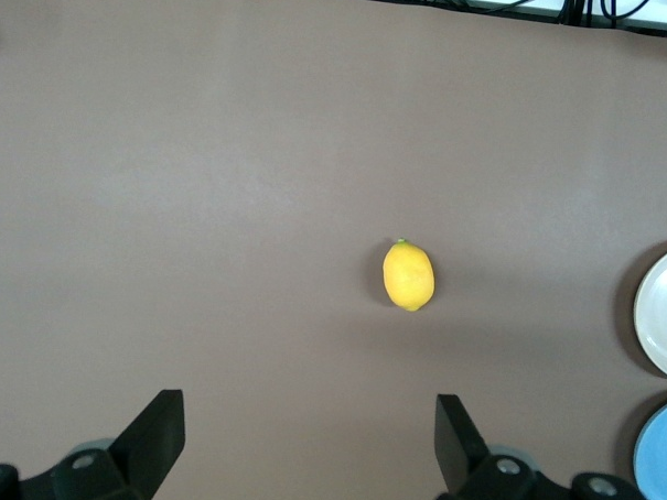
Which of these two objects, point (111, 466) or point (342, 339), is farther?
point (342, 339)

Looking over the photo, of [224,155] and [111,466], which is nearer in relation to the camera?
[111,466]

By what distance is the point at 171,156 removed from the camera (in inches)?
23.02

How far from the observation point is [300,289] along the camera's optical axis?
1.935 ft

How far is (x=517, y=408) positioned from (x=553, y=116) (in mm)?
407

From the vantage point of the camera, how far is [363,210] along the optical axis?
23.02 inches

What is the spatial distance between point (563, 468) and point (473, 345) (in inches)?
8.71

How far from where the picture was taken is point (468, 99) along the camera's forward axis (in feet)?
1.894

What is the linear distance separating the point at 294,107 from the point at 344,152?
91 millimetres

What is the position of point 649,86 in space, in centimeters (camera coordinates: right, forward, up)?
(43.0, 57.4, 22.3)

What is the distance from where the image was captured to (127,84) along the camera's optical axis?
582mm

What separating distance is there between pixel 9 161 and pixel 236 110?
321 millimetres

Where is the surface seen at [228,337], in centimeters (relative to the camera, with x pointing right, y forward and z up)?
(-14.6, 59.4, -12.2)

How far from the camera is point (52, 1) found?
57.9 centimetres

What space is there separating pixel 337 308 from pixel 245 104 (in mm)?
307

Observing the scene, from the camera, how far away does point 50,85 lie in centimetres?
58.3

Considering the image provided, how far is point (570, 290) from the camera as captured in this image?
0.586 meters

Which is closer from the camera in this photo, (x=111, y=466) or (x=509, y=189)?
(x=111, y=466)

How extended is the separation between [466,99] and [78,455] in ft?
1.934

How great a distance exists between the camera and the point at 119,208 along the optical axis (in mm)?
588

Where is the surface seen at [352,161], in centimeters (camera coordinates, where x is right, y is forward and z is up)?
(2.5, 58.2, 12.1)
